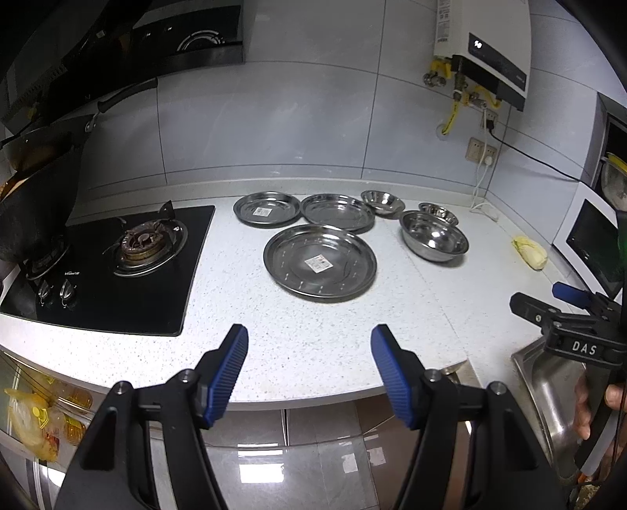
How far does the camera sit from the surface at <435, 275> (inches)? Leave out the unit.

17.7

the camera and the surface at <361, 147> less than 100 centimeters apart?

yep

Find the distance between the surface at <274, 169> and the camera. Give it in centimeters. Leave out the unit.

62.6

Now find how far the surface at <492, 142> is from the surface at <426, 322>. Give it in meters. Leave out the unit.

0.778

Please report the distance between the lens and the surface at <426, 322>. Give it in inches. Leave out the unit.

14.0

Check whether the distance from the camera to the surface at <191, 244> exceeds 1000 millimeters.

nope

